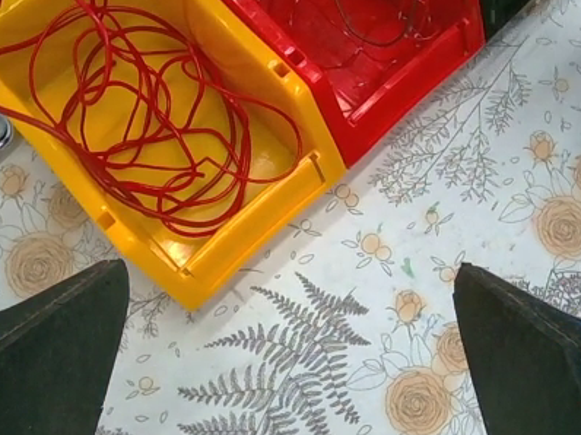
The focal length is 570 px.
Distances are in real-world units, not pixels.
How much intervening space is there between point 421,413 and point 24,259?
9.91 inches

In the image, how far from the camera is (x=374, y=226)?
1.170 ft

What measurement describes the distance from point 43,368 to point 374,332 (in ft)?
0.869

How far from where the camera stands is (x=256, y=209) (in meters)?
0.307

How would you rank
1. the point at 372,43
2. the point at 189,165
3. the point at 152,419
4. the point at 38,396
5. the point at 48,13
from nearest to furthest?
the point at 38,396, the point at 48,13, the point at 152,419, the point at 189,165, the point at 372,43

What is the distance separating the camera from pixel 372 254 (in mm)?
354

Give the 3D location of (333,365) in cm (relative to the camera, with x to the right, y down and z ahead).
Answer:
(2.6, 8.8, 34.0)

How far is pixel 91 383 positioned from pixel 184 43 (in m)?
0.262

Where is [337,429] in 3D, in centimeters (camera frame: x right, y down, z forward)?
(2.8, 12.3, 33.4)

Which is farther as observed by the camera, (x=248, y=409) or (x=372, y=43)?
(x=372, y=43)

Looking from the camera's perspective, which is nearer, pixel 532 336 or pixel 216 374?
pixel 532 336

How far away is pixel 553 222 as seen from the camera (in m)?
0.365

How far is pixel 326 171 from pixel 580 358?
241 mm

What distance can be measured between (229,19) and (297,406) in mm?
218

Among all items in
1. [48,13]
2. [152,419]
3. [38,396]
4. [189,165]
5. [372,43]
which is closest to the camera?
[38,396]

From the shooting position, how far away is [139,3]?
334 millimetres

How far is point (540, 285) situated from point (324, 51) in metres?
0.202

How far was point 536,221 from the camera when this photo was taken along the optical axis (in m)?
0.365

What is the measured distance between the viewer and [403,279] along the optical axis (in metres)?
0.352

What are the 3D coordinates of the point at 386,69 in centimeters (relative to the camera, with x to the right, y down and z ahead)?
(6.2, -9.7, 37.1)

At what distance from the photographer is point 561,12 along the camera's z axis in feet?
1.290

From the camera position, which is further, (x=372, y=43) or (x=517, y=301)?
(x=372, y=43)

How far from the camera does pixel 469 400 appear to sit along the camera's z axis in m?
0.342
